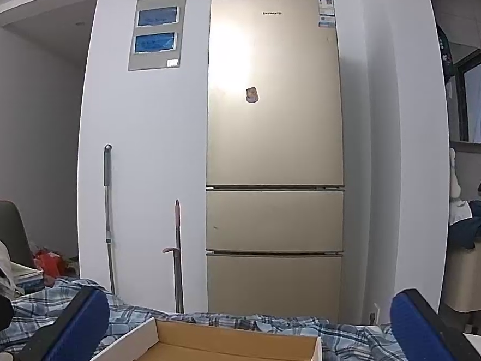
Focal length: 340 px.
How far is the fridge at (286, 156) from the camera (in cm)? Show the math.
Actual size ~ 50.8 cm
Endpoints: (207, 155), (342, 157)
Size in the image = sqrt((342 - 207)**2 + (157 - 155)**2) = 135 px
Depth = focal length * actual size / size in the image = 340 * 50.8 / 135 = 127.9 cm
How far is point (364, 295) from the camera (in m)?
1.716
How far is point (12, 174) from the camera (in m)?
2.563
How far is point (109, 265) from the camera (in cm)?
183.7
